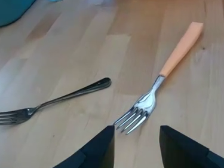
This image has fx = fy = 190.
Along where the gripper points, the separation between its tips and the orange-handled fork at [179, 52] is 0.167 meters.
Distance from the claw tips to the all-metal fork at [22, 116] is estimated at 0.211 meters.
I need to move sideways to line up with the orange-handled fork at [179, 52], and the move is 0.070 meters right.
